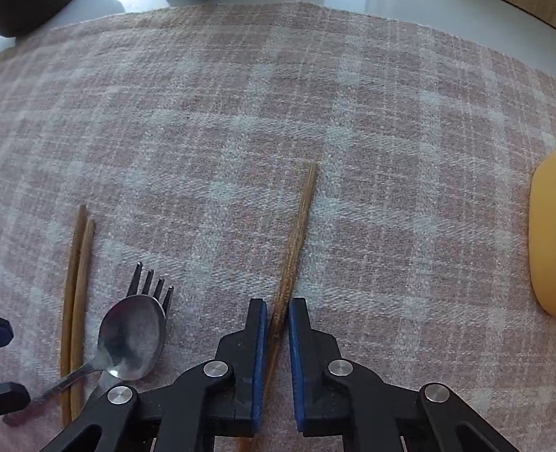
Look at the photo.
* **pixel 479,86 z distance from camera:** 0.152 m
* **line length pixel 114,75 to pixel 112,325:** 0.160 m
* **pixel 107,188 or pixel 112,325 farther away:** pixel 107,188
